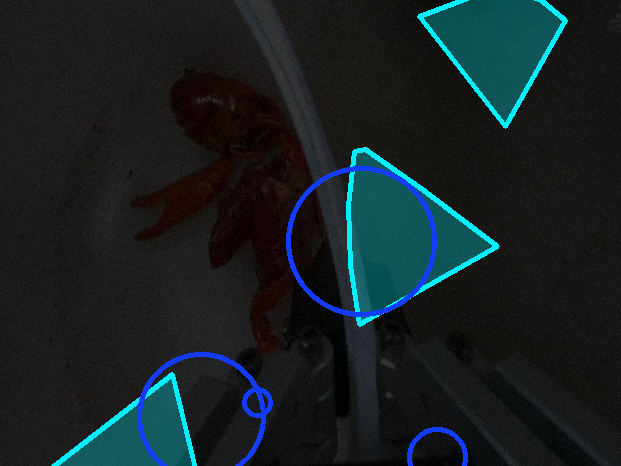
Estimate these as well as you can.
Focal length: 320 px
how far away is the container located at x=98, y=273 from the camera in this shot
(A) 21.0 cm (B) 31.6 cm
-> (A) 21.0 cm
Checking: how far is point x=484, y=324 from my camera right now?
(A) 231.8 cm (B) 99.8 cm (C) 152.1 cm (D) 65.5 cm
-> (D) 65.5 cm
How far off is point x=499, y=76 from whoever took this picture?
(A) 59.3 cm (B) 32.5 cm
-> (A) 59.3 cm
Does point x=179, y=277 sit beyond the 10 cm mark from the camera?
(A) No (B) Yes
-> (B) Yes
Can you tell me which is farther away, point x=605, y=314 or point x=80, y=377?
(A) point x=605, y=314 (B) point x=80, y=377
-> (A) point x=605, y=314
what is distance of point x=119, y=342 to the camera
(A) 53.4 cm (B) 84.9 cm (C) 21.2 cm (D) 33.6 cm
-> (C) 21.2 cm
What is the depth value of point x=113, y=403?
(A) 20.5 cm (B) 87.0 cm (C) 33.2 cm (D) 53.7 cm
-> (A) 20.5 cm
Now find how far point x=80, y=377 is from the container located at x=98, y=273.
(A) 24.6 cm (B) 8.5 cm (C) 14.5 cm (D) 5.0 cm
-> (D) 5.0 cm
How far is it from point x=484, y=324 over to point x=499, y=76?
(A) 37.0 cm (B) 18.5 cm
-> (A) 37.0 cm
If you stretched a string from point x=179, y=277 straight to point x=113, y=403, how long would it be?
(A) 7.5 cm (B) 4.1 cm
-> (A) 7.5 cm
